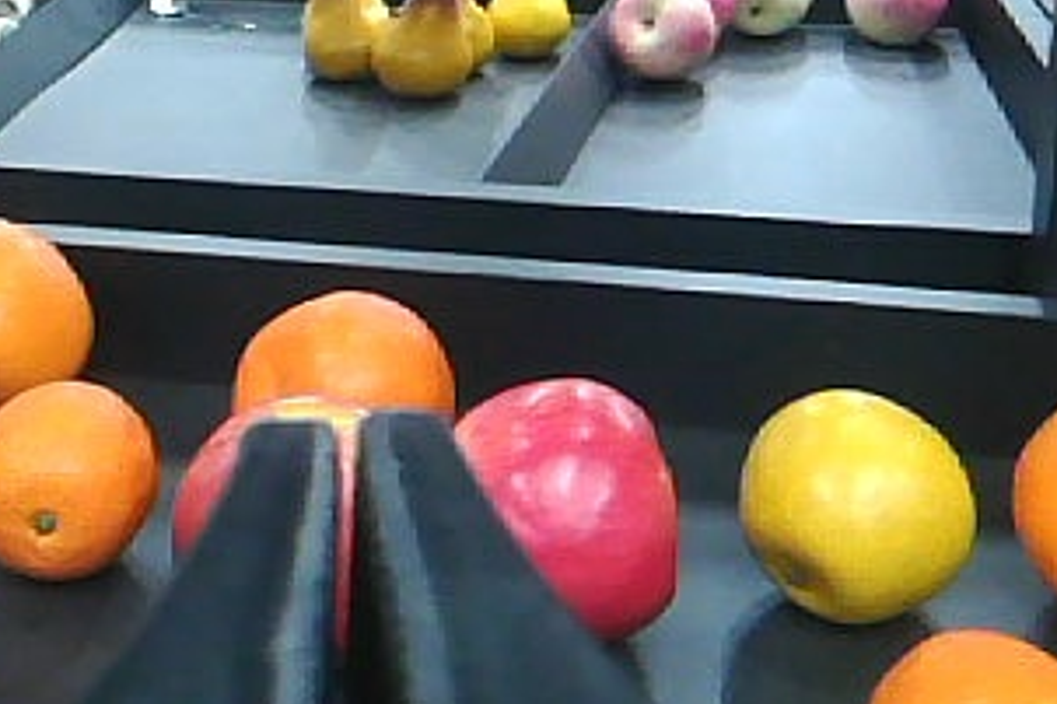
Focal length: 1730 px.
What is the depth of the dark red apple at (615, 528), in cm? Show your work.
True size ≈ 8.9 cm
Edge pixels: (520, 385), (668, 607)
Size in the image = √((668 - 520)² + (607 - 385)²) = 267 px
Depth = focal length · true size / size in the image = 1730 · 8.9 / 267 = 57.7 cm
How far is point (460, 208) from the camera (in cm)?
90.2
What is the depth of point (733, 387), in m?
0.787
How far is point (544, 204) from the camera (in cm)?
89.3
